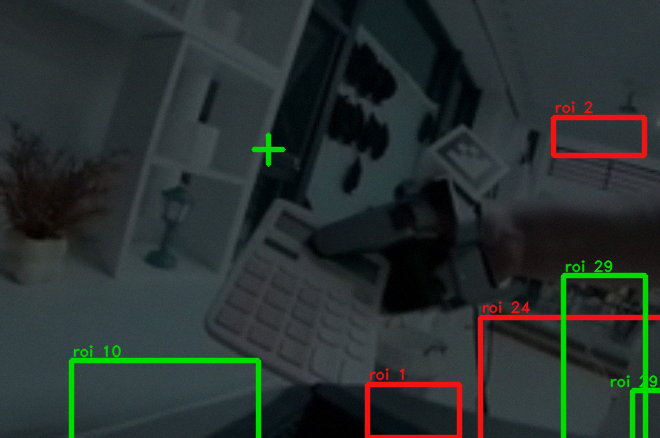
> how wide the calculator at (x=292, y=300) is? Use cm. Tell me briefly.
Maybe 12.1 cm.
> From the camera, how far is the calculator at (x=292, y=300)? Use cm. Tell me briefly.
27.4 cm.
